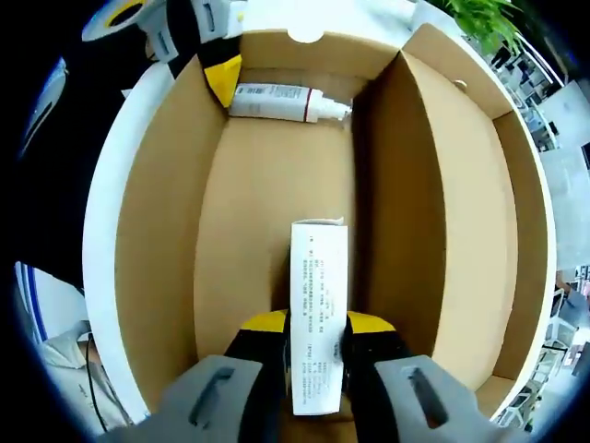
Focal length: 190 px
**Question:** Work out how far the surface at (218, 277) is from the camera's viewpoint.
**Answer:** approximately 14.4 centimeters

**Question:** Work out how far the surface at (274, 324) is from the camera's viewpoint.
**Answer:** approximately 8.8 centimeters

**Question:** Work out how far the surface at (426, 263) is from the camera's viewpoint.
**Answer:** approximately 8.7 centimeters

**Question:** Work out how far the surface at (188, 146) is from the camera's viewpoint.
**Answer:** approximately 11.3 centimeters

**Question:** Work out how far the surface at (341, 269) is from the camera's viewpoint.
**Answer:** approximately 9.3 centimeters

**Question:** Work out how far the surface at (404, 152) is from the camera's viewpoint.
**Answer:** approximately 11.2 centimeters

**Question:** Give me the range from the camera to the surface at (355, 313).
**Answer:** approximately 10.1 centimeters

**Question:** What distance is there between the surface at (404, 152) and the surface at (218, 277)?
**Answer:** approximately 16.9 centimeters

